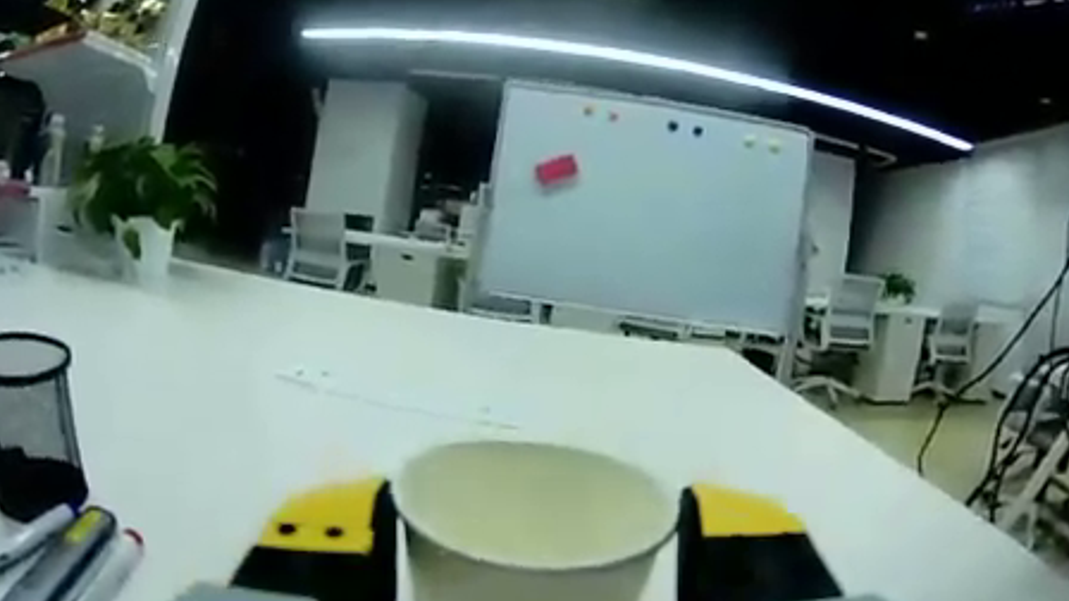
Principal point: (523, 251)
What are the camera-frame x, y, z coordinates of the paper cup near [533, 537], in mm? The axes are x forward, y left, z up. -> [113, 2, -74]
